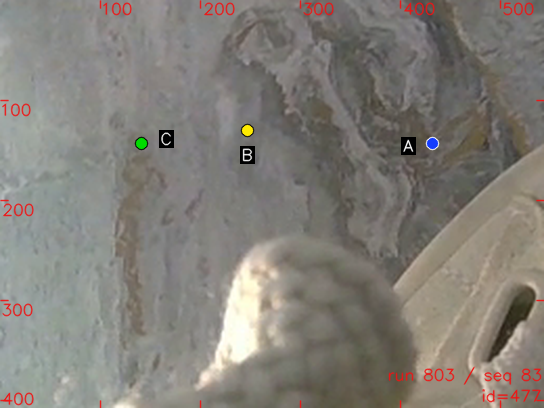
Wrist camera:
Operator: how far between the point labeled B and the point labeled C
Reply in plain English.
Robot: I get 4.4 centimetres.
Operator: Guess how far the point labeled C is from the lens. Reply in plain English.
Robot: The depth is 28.9 centimetres.
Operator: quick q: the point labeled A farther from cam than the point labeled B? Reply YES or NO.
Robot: NO
